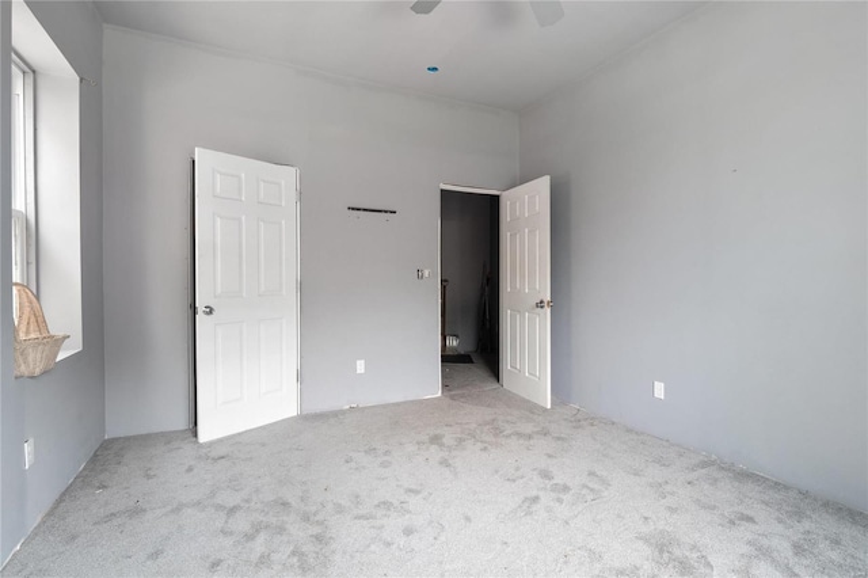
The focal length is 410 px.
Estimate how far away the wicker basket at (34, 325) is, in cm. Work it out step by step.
Edge pixels: (26, 285), (28, 377)
True size ~ 39.2 cm
Apparent size = sqrt((28 - 26)**2 + (377 - 285)**2) = 92 px
Depth = focal length * true size / apparent size = 410 * 39.2 / 92 = 174.7 cm
